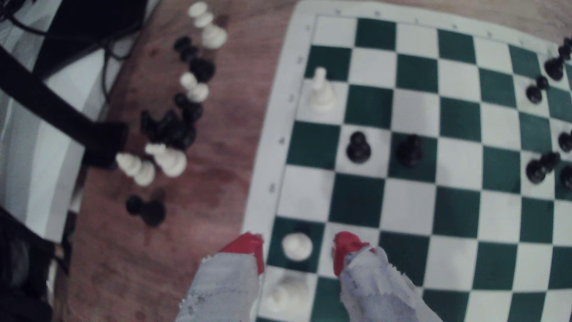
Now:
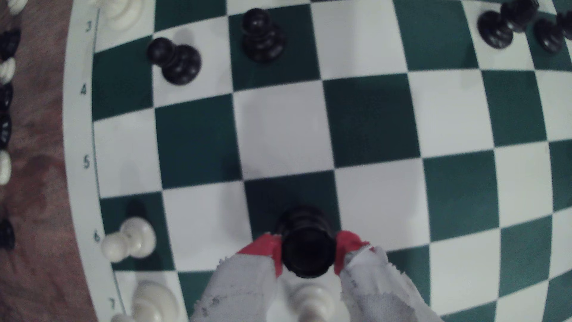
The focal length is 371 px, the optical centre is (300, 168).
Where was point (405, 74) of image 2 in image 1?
[479, 191]
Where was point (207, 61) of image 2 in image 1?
[374, 154]
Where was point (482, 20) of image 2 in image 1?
[529, 165]
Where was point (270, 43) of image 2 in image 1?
[414, 155]
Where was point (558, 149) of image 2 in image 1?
[558, 251]
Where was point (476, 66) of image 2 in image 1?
[519, 192]
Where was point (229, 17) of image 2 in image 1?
[392, 132]
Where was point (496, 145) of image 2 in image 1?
[520, 240]
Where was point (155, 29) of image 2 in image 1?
[344, 123]
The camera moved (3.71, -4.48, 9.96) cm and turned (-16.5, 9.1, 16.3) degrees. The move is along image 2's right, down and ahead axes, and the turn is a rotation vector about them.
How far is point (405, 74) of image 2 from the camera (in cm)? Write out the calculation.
Match in image 1: (479, 191)
Lens distortion: too large to triangulate
Estimated depth ≈ 14.4 cm
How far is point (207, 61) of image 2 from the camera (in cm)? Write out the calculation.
Match in image 1: (374, 154)
Lens distortion: too large to triangulate
Estimated depth ≈ 14.7 cm
